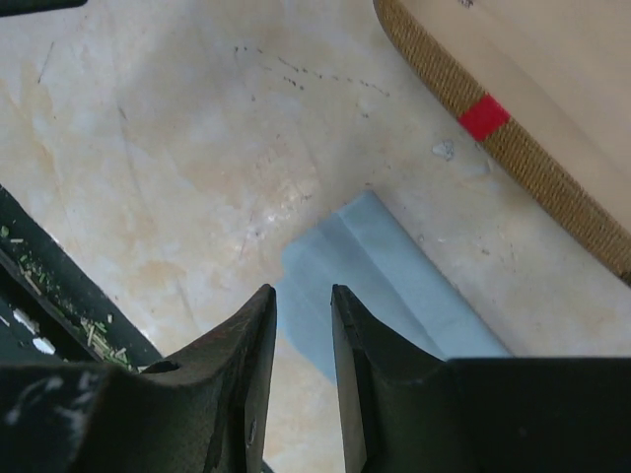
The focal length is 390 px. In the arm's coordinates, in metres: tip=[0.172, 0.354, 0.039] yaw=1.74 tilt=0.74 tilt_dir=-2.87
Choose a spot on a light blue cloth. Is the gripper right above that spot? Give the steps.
Light blue cloth: at (360, 250)
Spot straight below the gripper: (312, 275)
Gap right in the picture: about 0.021 m
Gap up in the picture: about 0.013 m
Picture right, in the arm's axes = (cos(yaw), sin(yaw)) = (cos(1.74), sin(1.74)) = (-0.168, 0.986)
Picture up, in the arm's axes = (-sin(yaw), cos(yaw)) = (-0.986, -0.168)
Move = gap right * picture right + gap up * picture up = 0.021 * (-0.168, 0.986) + 0.013 * (-0.986, -0.168) = (-0.016, 0.019) m
Goal = tip + move = (0.172, 0.354) + (-0.016, 0.019) = (0.156, 0.373) m
Distance to move = sqrt((-0.016)^2 + 0.019^2) = 0.025 m
Lined up (within 0.02 m)? 0.025 >= 0.02, so no
